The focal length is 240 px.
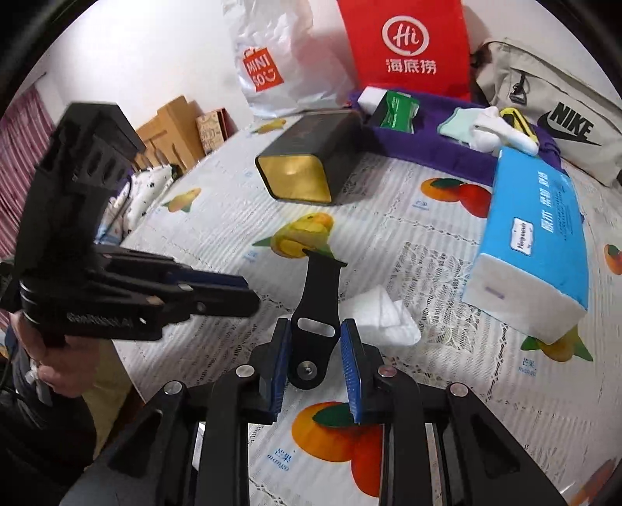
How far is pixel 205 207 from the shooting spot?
1.002 feet

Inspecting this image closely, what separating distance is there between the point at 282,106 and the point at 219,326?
1.508ft

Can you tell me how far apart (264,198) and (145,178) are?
50.38 inches

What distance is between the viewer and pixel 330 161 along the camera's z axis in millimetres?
210

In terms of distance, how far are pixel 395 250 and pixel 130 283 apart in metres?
0.18

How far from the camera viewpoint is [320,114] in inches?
10.07

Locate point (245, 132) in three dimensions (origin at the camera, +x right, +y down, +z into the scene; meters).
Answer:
(-0.156, -0.293, 0.460)

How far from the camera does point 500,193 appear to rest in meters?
0.13

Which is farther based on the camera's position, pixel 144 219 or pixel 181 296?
pixel 144 219

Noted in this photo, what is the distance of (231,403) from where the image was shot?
0.06 meters

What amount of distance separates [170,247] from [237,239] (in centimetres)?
11.0

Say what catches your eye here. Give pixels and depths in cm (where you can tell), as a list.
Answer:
- white glove [489, 129]: 16.9 cm
- fruit-print tablecloth [479, 366]: 11.7 cm
- green packet [396, 111]: 29.3 cm
- crumpled white tissue [382, 317]: 15.2 cm
- black watch strap [315, 304]: 13.3 cm
- blue tissue pack [532, 234]

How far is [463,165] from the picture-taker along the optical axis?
211mm

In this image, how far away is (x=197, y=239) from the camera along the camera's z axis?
0.26m

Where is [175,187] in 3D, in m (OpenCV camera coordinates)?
(-0.270, -0.147, 0.386)

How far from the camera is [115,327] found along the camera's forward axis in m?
0.07

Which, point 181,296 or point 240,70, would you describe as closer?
point 181,296

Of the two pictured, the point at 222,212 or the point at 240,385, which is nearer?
the point at 240,385
